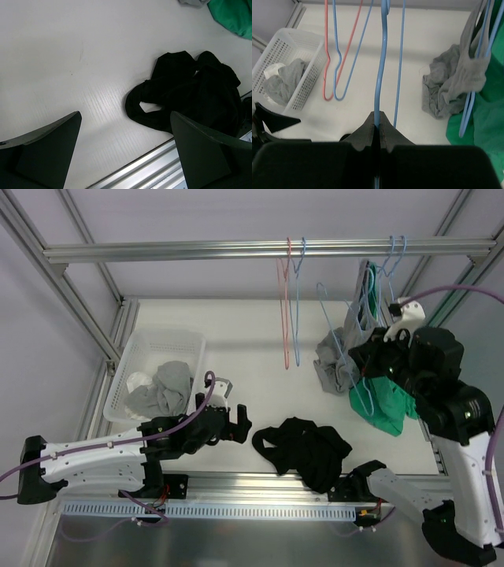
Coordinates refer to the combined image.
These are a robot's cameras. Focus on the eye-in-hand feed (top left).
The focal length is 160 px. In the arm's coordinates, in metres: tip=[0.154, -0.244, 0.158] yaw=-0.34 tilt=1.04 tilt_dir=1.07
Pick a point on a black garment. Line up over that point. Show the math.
Black garment: at (197, 94)
Spot straight below the gripper: (105, 115)
Offset right in the picture ≈ 0.164 m
Offset up in the picture ≈ 0.039 m
Picture right, in the arm's axes = (cos(yaw), sin(yaw)) = (cos(-0.34), sin(-0.34)) = (0.943, -0.333)
Picture up, in the arm's axes = (-sin(yaw), cos(yaw)) = (0.333, 0.943)
Move = offset right * picture right + offset up * picture up = 0.164 * (0.943, -0.333) + 0.039 * (0.333, 0.943) = (0.168, -0.018) m
Target = tip + move = (0.154, -0.244) + (0.168, -0.018) = (0.322, -0.262) m
Distance to move = sqrt(0.168^2 + (-0.018)^2) = 0.169 m
Lined up already (within 0.02 m)? 0.169 >= 0.02, so no
